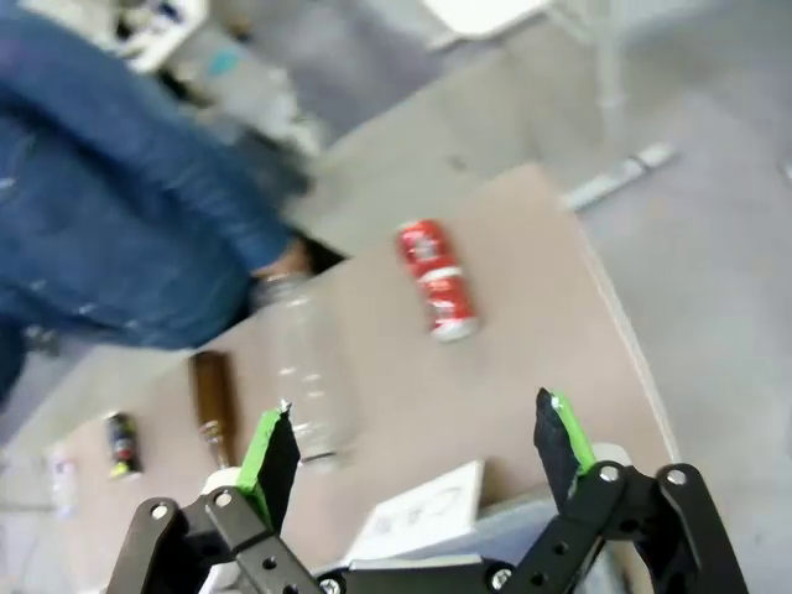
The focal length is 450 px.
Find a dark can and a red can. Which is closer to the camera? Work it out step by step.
Dark can: at (119, 443), depth: about 64.6 cm
Red can: at (436, 279), depth: about 46.0 cm
Comparison: 46.0 < 64.6
Closer to the camera: red can
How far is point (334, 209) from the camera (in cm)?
174.8
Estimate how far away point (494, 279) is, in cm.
47.9
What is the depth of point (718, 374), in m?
1.01
